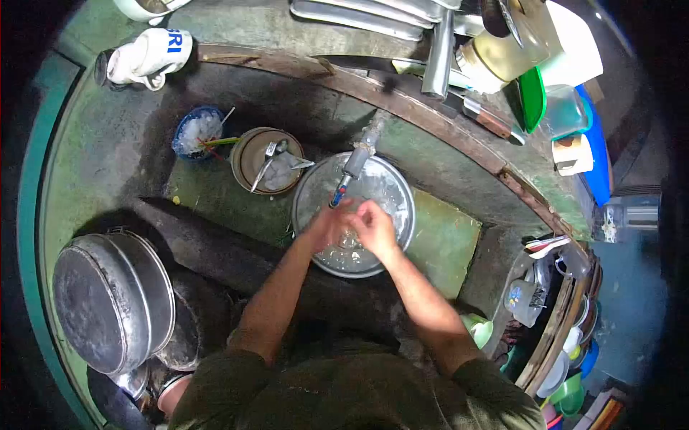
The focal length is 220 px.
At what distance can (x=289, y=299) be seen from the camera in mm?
407

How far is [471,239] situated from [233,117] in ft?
4.27

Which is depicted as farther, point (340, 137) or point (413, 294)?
point (340, 137)

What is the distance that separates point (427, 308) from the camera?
1.219 feet

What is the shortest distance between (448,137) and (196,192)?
0.87 meters

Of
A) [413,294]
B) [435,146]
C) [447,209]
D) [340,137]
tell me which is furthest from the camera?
[447,209]

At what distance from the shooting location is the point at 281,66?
0.992 feet

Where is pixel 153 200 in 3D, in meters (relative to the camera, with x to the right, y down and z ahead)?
(-0.719, -0.104, 0.631)

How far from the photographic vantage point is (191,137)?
64.4 centimetres

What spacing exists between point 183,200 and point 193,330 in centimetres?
58.7

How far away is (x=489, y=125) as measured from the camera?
0.26 meters

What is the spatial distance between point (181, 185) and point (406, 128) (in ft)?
2.79

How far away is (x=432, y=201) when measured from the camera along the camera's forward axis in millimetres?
887

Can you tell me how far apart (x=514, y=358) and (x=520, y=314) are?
95.3cm

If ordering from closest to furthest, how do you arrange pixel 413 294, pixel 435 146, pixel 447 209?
pixel 413 294
pixel 435 146
pixel 447 209

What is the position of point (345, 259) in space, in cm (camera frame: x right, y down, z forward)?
(2.2, 10.1, 66.8)

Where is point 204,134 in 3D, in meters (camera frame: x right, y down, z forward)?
(-0.505, -0.348, 0.666)

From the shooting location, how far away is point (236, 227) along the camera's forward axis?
2.574 ft

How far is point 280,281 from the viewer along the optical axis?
1.332 feet

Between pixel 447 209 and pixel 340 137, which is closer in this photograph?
pixel 340 137

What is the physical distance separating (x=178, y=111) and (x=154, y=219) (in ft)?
1.31

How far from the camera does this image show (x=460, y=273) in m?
0.93
